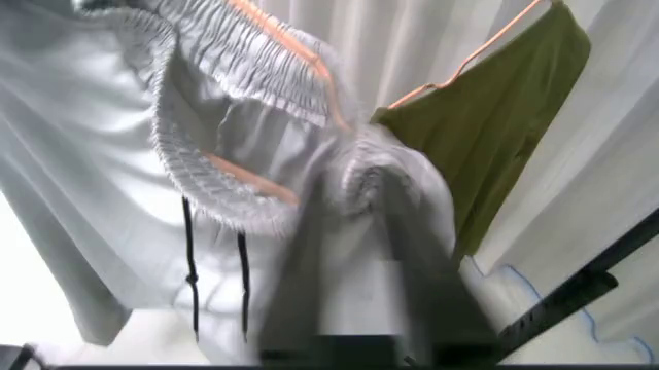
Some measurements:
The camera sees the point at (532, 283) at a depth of 50.7 inches.
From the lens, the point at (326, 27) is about 47.4 inches away.
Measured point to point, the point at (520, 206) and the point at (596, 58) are 19.3 inches apart.
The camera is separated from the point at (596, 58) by 32.0 inches.
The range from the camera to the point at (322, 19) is 46.7 inches.
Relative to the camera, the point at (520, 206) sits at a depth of 43.8 inches.
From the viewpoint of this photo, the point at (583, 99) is 34.6 inches away.
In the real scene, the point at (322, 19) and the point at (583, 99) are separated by 33.4 inches, point to point.
